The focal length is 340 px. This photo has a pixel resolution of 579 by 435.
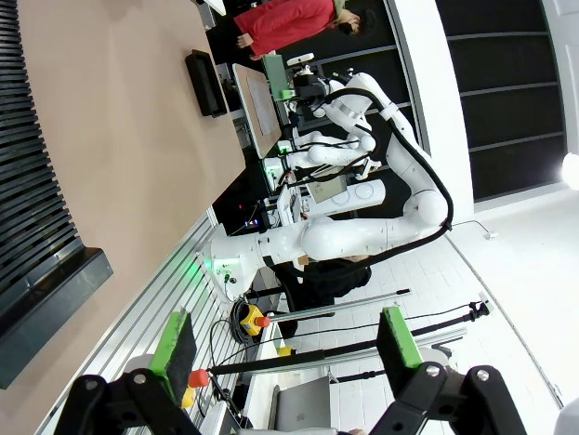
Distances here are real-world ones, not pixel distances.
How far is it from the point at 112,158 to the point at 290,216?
195.3 centimetres

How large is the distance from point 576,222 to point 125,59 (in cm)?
545.2

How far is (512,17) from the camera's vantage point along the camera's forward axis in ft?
12.069

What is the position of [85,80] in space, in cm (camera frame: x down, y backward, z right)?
(-18.8, -37.2, -27.8)

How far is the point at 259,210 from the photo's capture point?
80.86 inches

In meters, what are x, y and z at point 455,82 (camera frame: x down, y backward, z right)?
(-1.917, -4.088, 2.347)

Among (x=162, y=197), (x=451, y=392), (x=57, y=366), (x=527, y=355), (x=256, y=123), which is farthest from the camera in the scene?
(x=527, y=355)

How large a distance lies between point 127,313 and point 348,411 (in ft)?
8.627

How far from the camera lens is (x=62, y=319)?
0.228 m

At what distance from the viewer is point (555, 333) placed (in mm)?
2366

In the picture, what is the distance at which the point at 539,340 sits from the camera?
2.383 meters

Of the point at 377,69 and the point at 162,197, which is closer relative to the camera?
the point at 162,197

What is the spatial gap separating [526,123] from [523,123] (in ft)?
0.203

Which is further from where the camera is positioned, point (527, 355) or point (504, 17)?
point (504, 17)

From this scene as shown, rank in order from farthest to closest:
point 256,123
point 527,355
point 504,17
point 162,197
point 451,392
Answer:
point 504,17 > point 527,355 > point 256,123 > point 162,197 > point 451,392

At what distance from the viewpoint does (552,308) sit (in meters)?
2.633

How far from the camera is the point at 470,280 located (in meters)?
3.605

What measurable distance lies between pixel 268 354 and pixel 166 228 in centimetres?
85.0

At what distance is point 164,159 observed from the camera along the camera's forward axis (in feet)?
1.859

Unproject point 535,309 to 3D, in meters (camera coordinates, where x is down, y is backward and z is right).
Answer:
(0.941, -2.740, 2.565)

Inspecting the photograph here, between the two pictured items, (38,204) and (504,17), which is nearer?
(38,204)

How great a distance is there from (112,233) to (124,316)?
0.859ft

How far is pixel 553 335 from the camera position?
2.364 m
